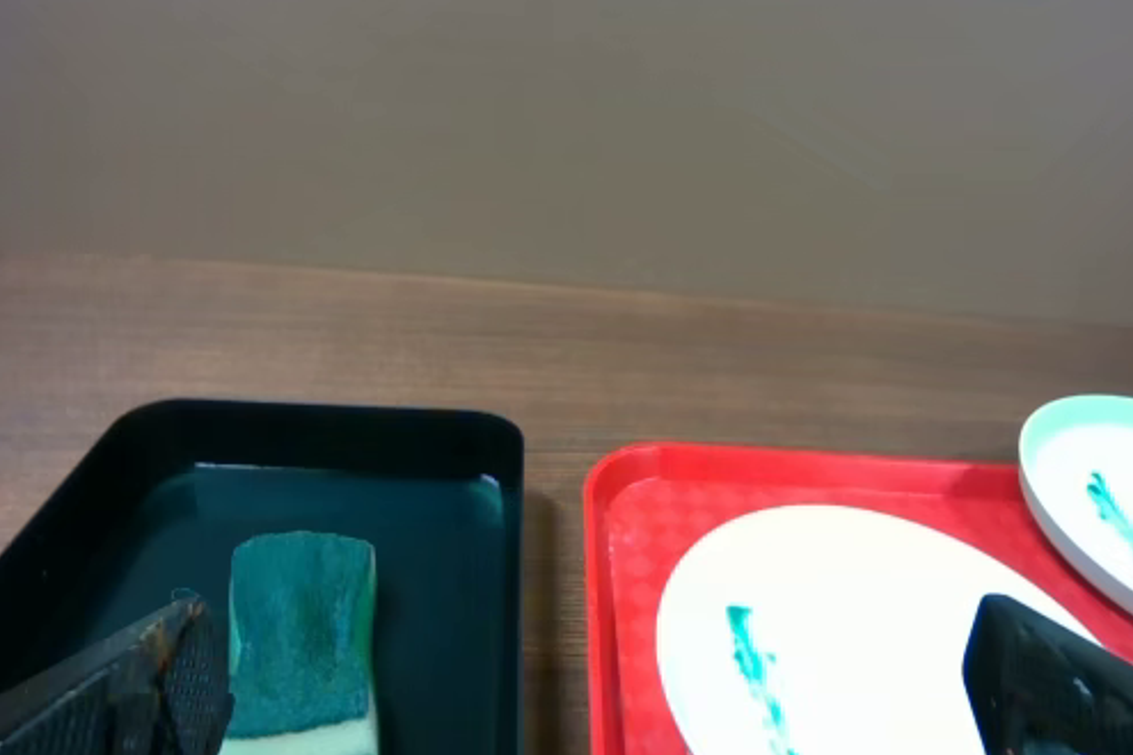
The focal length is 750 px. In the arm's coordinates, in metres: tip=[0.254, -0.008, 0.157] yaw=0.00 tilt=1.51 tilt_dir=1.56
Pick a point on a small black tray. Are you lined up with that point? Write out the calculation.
Small black tray: at (202, 474)
Going straight down, the gripper lands: below the image
Offset right in the image ≈ -0.176 m
Offset up in the image ≈ 0.221 m
Image right, in the arm's axes = (cos(yaw), sin(yaw)) = (cos(0.00), sin(0.00)) = (1.000, 0.000)
Image up, in the arm's axes = (-sin(yaw), cos(yaw)) = (0.000, 1.000)
Move = offset right × image right + offset up × image up = -0.176 × (1.000, 0.000) + 0.221 × (0.000, 1.000) = (-0.176, 0.221) m
Goal = tip + move = (0.254, -0.008) + (-0.176, 0.221) = (0.078, 0.213) m
Distance to move = √((-0.176)² + 0.221²) = 0.283 m
Lined up (within 0.02 m)? 0.283 ≥ 0.02, so no
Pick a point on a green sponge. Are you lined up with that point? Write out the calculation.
Green sponge: at (305, 719)
Going straight down, the gripper lands: below the image
Offset right in the image ≈ -0.076 m
Offset up in the image ≈ 0.080 m
Image right, in the arm's axes = (cos(yaw), sin(yaw)) = (cos(0.00), sin(0.00)) = (1.000, 0.000)
Image up, in the arm's axes = (-sin(yaw), cos(yaw)) = (0.000, 1.000)
Move = offset right × image right + offset up × image up = -0.076 × (1.000, 0.000) + 0.080 × (0.000, 1.000) = (-0.076, 0.080) m
Goal = tip + move = (0.254, -0.008) + (-0.076, 0.080) = (0.178, 0.072) m
Distance to move = √((-0.076)² + 0.080²) = 0.110 m
Lined up (within 0.02 m)? 0.110 ≥ 0.02, so no
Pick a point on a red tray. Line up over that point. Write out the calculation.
Red tray: at (667, 488)
Going straight down, the gripper lands: below the image
Offset right in the image ≈ 0.054 m
Offset up in the image ≈ 0.244 m
Image right, in the arm's axes = (cos(yaw), sin(yaw)) = (cos(0.00), sin(0.00)) = (1.000, 0.000)
Image up, in the arm's axes = (-sin(yaw), cos(yaw)) = (0.000, 1.000)
Move = offset right × image right + offset up × image up = 0.054 × (1.000, 0.000) + 0.244 × (0.000, 1.000) = (0.054, 0.244) m
Goal = tip + move = (0.254, -0.008) + (0.054, 0.244) = (0.308, 0.236) m
Distance to move = √(0.054² + 0.244²) = 0.250 m
Lined up already (within 0.02 m)? 0.250 ≥ 0.02, so no
